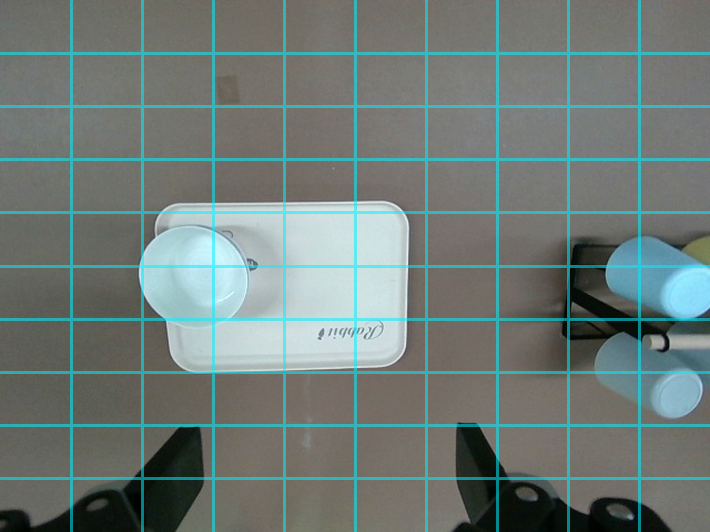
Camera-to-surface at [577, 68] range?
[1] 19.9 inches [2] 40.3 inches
[1] 19.9 inches

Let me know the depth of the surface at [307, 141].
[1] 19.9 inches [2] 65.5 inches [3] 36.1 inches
[1] 19.9 inches

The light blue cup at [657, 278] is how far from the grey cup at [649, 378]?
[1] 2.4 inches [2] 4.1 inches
[2] 4.1 inches

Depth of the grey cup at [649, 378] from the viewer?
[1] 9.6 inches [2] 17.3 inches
[2] 17.3 inches

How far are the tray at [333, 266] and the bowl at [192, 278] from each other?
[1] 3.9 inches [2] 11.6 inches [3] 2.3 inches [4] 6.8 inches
[4] 6.8 inches

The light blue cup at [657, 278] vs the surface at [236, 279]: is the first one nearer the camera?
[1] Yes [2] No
[1] Yes

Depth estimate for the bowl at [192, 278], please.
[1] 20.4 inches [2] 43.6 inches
[1] 20.4 inches

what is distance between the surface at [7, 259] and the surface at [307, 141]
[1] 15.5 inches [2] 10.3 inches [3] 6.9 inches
[1] 15.5 inches

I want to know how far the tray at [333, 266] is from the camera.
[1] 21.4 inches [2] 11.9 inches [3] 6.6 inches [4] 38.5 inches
[1] 21.4 inches

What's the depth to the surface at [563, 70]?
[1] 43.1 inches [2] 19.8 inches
[2] 19.8 inches

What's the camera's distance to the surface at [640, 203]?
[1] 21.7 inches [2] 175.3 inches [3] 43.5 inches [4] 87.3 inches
[1] 21.7 inches

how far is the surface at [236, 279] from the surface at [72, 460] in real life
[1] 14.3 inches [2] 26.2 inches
[1] 14.3 inches

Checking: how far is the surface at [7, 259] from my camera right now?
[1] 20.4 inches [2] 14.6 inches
[1] 20.4 inches

